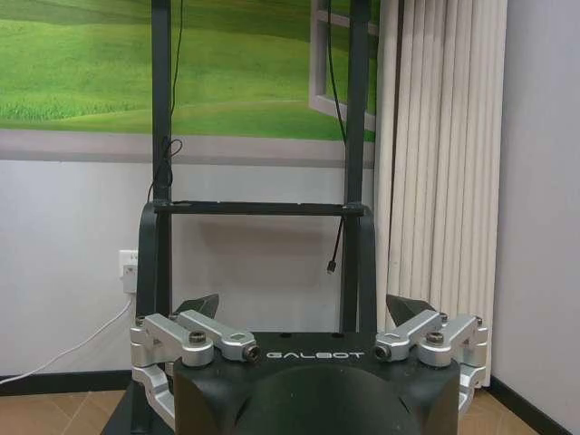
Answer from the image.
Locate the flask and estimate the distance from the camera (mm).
flask not found

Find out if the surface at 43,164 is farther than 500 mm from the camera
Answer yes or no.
yes

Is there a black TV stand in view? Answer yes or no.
yes

